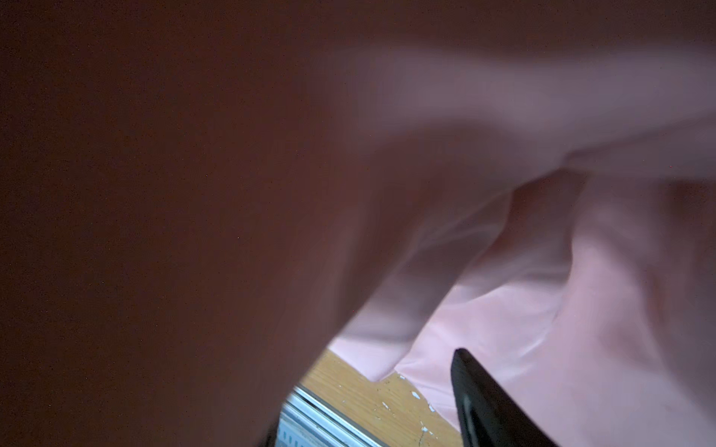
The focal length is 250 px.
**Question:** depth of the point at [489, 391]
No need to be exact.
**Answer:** Roughly 65 millimetres from the viewpoint.

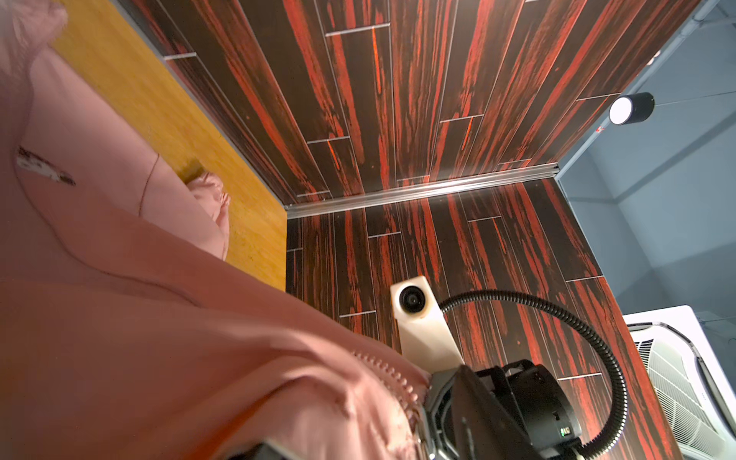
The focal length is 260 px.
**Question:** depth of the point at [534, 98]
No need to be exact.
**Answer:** Roughly 611 millimetres from the viewpoint.

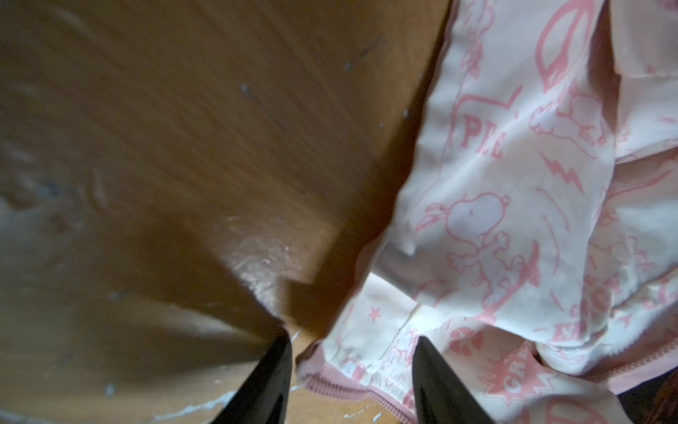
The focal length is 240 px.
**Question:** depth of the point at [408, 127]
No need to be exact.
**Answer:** Roughly 84 millimetres from the viewpoint.

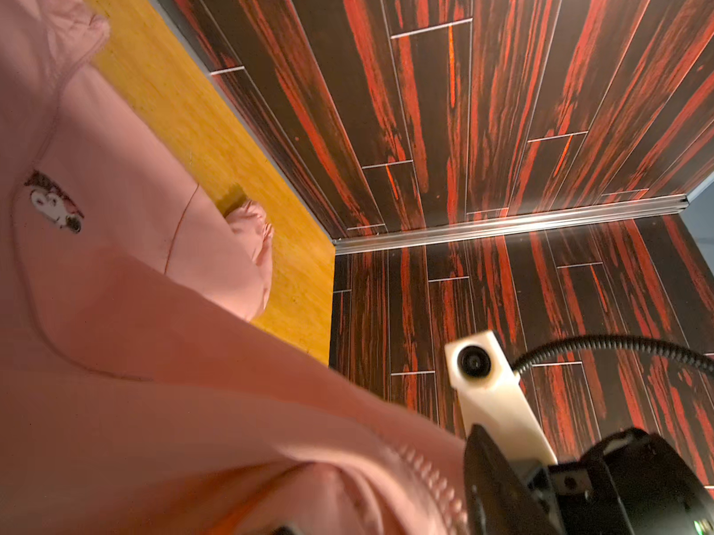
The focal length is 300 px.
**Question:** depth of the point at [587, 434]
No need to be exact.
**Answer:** Roughly 567 millimetres from the viewpoint.

